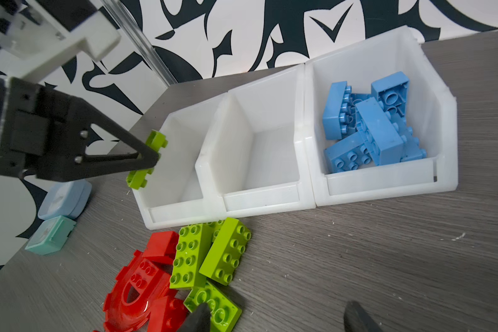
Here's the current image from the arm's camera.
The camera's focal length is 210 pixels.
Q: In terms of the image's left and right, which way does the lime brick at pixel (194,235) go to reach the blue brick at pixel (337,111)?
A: right
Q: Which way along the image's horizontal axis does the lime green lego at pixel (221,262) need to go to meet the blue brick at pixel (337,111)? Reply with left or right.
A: right
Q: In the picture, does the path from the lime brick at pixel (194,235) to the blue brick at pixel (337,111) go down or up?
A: up
